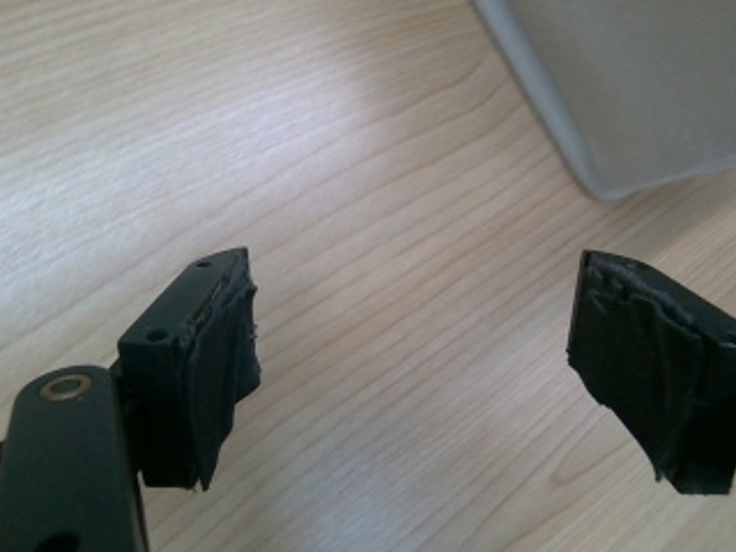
distance camera the spot at pixel (403, 330)

About 14.8 centimeters from the camera.

What is the true 3D distance from the spot at pixel (403, 330) to the spot at pixel (560, 316)?

5.7 centimeters

Distance of the spot at pixel (698, 334) from the lens?

Its depth is about 7.2 centimeters.

Compute the depth of the spot at pixel (265, 336) in camera coordinates.

Around 13.4 centimeters.

In three-dimensional space, how far apart are the spot at pixel (376, 95) and the spot at pixel (449, 382)?

Approximately 9.0 centimeters.

How far into the scene is the spot at pixel (376, 95), counting from the camera?

The spot at pixel (376, 95) sits about 15.1 centimeters away.

depth of the spot at pixel (652, 525)

Its depth is about 17.3 centimeters.

Using depth, how far is the spot at pixel (265, 336) from the spot at pixel (652, 525)?

Best guess: 14.9 centimeters.

